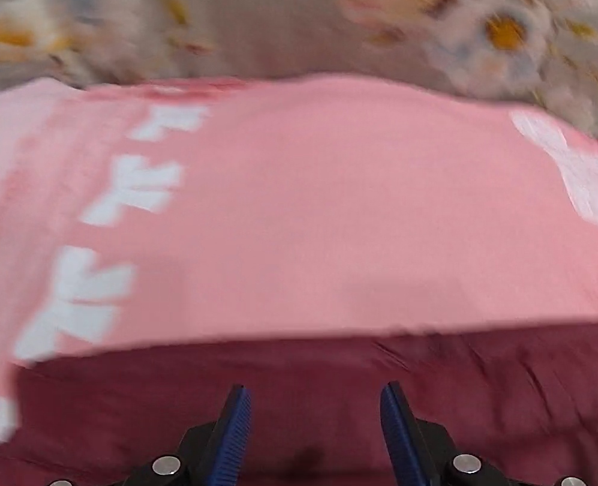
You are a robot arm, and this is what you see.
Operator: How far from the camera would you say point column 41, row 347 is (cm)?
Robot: 24.2 centimetres
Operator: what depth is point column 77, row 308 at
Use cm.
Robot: 27.2 centimetres
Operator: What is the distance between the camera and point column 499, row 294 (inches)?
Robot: 11.3 inches
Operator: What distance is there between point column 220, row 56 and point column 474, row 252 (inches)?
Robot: 17.2 inches
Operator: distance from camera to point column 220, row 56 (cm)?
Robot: 49.6 centimetres
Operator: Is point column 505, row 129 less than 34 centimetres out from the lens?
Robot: nope
